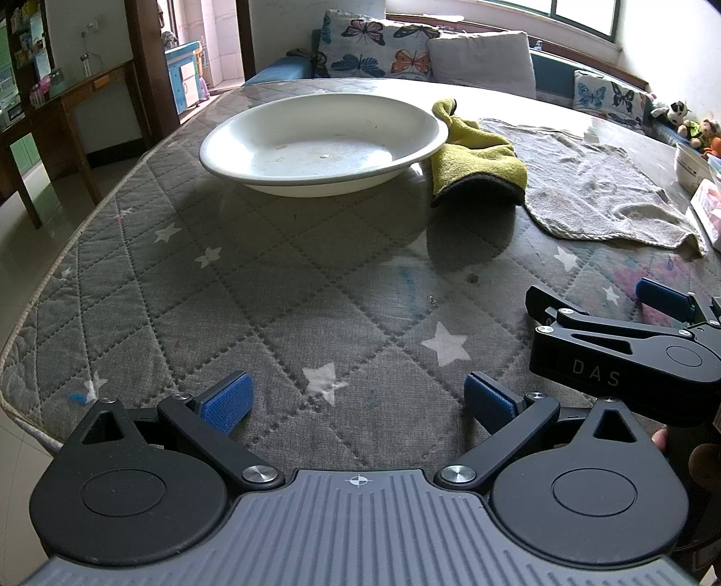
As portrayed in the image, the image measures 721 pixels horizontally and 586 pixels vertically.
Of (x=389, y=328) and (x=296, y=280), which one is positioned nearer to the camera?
(x=389, y=328)

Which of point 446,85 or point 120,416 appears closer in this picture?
point 120,416

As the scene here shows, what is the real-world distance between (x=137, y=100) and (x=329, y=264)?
2.440m

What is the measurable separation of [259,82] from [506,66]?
1.245 metres

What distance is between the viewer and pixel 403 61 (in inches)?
54.63

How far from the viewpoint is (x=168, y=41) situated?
2315 mm

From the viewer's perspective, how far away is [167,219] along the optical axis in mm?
258

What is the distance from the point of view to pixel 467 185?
0.210 metres

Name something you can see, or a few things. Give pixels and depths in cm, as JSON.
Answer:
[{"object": "grey quilted star-print table cover", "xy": [280, 289], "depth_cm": 20.1}]

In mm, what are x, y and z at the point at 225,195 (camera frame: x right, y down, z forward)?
(-117, -90, 277)

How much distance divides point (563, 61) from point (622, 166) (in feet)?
5.760

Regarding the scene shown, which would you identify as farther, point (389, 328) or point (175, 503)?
point (389, 328)

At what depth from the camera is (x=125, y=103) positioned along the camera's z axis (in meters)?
1.647

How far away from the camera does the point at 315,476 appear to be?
60mm

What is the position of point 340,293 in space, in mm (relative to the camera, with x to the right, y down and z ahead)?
(-10, -2, 199)

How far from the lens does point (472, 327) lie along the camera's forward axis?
0.591 ft

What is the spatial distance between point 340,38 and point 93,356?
175.2cm

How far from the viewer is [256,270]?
0.696 ft
